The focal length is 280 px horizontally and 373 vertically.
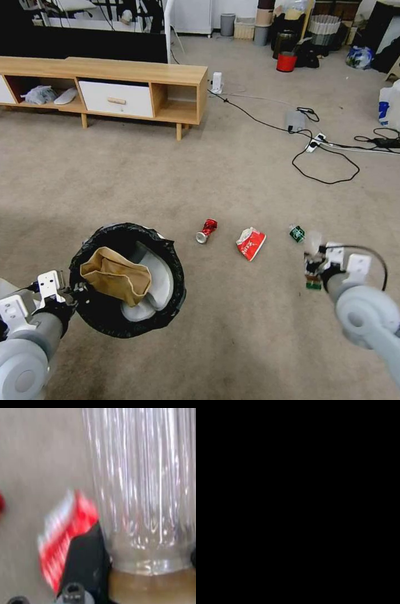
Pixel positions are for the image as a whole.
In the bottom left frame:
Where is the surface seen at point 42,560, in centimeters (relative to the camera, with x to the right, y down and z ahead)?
(-9.8, 7.3, 49.6)

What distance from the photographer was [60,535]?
0.500m

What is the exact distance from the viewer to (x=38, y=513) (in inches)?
23.38

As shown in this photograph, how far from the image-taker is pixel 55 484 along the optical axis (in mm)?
629

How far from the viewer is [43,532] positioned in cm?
56.9

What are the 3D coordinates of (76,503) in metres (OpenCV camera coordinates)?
(-0.039, -0.002, 0.535)

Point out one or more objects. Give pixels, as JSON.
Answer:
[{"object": "clear plastic bottle", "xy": [144, 445]}]

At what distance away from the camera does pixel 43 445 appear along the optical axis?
2.282 feet

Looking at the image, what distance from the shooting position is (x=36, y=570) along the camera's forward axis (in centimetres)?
52.8

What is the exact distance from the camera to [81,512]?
1.753 feet

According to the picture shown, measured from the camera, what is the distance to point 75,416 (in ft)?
2.424
